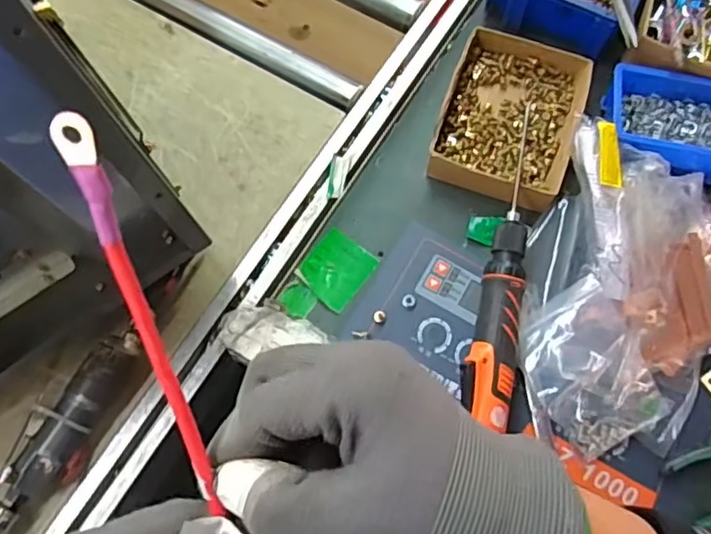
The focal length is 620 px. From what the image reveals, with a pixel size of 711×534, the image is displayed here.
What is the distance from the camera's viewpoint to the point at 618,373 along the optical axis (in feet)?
1.825

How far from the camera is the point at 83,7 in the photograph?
75.4 centimetres

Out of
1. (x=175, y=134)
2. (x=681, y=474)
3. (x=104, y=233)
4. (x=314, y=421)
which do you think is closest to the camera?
(x=104, y=233)

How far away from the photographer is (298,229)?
654 millimetres

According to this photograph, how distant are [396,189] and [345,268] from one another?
0.101 metres

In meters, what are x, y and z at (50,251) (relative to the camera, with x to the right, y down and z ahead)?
(-0.276, -0.015, 0.590)

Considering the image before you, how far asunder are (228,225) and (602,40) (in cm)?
44.6

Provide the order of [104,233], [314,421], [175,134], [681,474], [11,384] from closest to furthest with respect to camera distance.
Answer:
[104,233] → [314,421] → [681,474] → [11,384] → [175,134]

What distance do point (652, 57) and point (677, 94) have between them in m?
0.052

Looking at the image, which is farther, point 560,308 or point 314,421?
point 560,308

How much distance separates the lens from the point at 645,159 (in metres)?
0.562

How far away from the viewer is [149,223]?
0.592 meters

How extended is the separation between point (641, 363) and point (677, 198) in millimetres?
162

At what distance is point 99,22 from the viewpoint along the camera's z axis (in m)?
0.746

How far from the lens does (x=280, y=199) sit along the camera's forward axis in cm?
66.6

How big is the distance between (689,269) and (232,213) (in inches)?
17.95

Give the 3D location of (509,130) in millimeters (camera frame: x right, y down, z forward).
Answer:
(164, -145, 641)

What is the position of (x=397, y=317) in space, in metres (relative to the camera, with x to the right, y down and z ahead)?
(0.041, 0.048, 0.594)

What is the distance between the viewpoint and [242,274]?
0.644 m

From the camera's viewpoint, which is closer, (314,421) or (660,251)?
(314,421)

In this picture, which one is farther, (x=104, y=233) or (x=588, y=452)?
(x=588, y=452)

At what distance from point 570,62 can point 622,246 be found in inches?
9.36

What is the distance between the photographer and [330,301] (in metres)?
0.598
